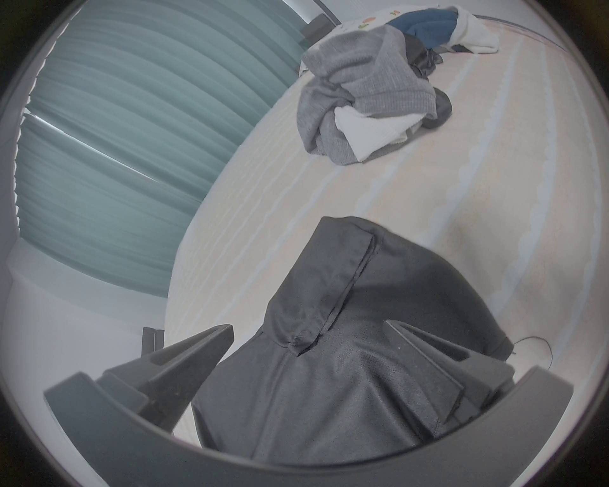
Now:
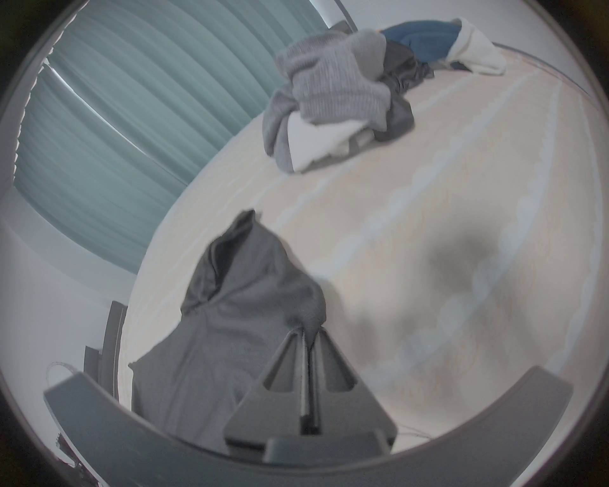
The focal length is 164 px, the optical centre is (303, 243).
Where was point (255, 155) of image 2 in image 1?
[287, 155]
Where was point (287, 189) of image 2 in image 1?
[353, 178]
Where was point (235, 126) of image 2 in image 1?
[238, 137]
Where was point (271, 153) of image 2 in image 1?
[312, 149]
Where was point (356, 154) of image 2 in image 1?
[411, 141]
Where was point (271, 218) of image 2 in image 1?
[348, 206]
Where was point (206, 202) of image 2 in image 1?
[240, 210]
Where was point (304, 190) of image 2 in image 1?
[373, 177]
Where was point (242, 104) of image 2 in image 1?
[241, 114]
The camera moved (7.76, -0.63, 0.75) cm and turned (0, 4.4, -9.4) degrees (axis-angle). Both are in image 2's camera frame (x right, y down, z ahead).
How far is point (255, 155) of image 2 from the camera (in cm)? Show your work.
In image 1: (287, 155)
Lens distortion: too large to triangulate
Depth by eye ≈ 32.8 cm
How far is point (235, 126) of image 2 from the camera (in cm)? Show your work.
In image 1: (238, 137)
Lens distortion: too large to triangulate
Depth by eye ≈ 103.5 cm
